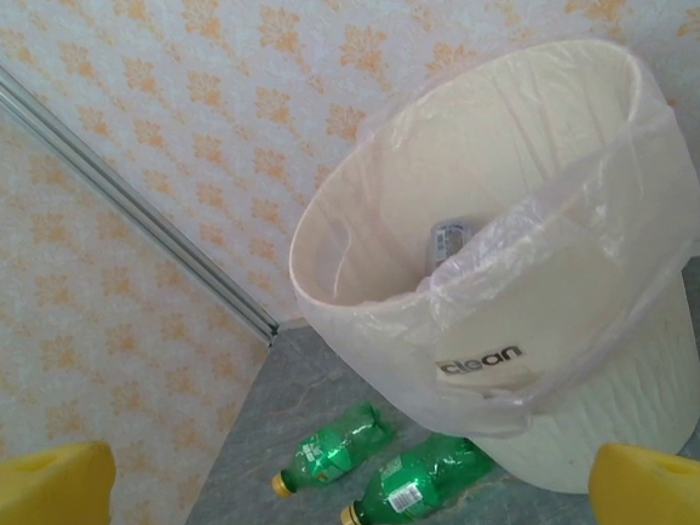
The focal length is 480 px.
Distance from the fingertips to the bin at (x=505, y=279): 5.4 inches.
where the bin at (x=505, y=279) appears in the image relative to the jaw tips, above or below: Above.
